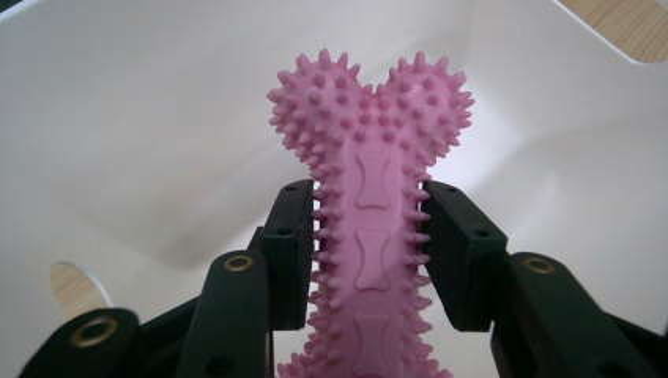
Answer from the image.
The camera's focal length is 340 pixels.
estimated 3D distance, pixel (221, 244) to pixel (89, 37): 14cm
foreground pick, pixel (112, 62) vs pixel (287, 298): Pixel (287, 298)
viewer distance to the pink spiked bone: 8cm
